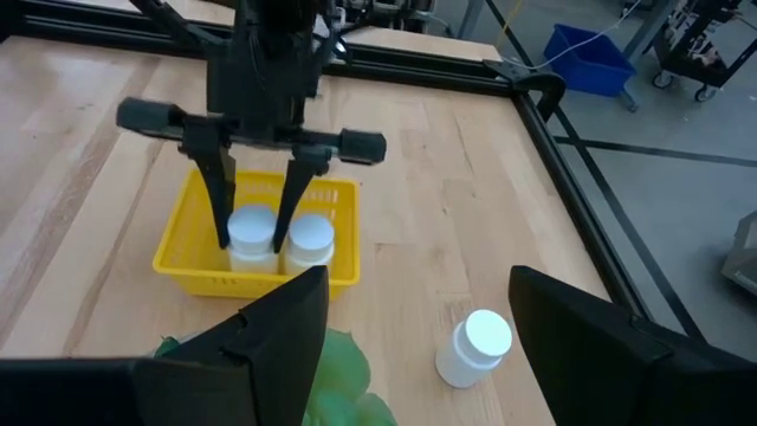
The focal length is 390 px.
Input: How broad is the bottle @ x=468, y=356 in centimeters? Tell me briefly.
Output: Measured across, the bottle @ x=468, y=356 comes to 3.9 centimetres.
